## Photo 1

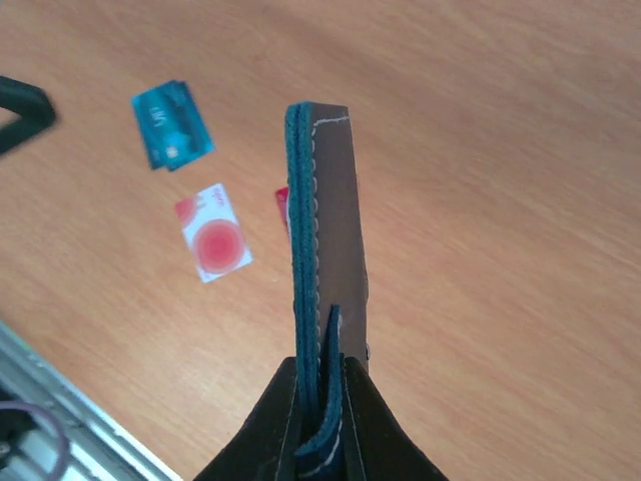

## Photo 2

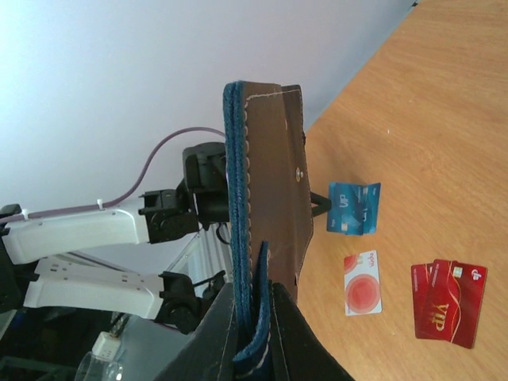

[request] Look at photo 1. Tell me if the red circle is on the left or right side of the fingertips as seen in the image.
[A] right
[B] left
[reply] [B] left
